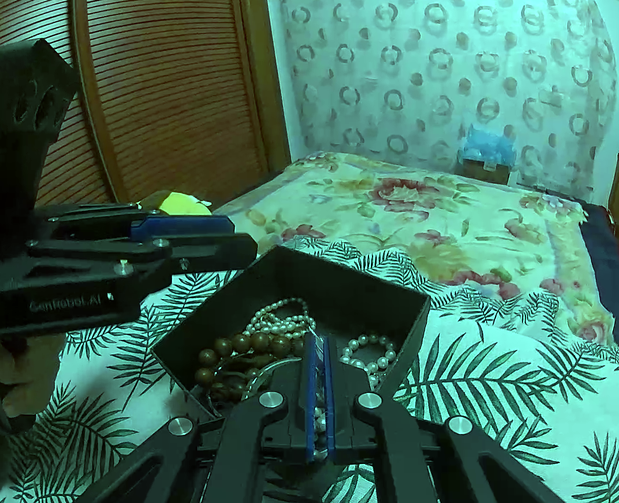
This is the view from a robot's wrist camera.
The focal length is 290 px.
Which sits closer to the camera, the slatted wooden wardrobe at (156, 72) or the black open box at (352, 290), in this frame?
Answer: the black open box
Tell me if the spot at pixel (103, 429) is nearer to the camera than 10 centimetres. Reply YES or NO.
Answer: NO
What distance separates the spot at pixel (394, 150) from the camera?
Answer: 191.5 centimetres
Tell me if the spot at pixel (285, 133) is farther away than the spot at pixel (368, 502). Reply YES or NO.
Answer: YES
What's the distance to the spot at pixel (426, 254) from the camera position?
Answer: 71.2 centimetres
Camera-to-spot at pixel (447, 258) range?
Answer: 69.4 centimetres
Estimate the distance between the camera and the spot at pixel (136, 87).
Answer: 69.5 centimetres
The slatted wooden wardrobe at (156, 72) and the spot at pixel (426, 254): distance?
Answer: 102.8 centimetres
